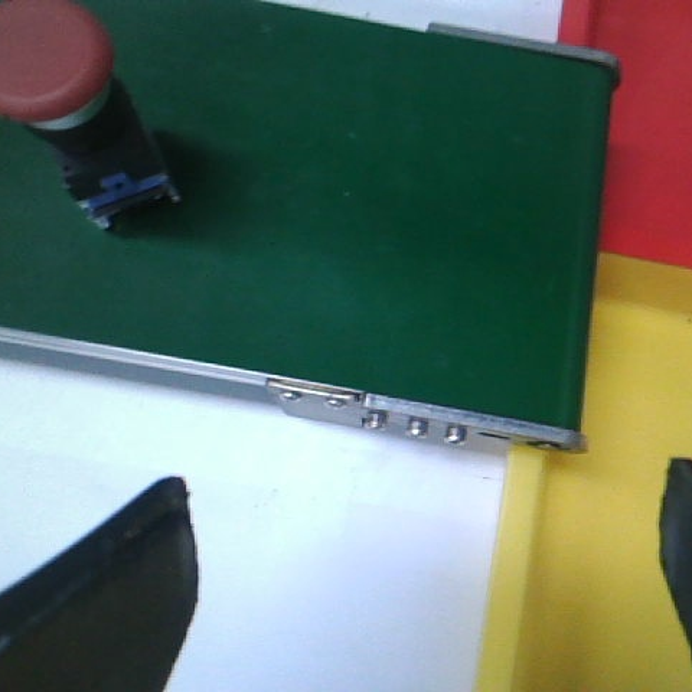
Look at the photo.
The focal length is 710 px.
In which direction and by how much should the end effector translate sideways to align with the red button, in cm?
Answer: left: 10.3
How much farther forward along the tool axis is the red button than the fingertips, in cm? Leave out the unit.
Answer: 10.0
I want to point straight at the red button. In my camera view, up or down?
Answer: up
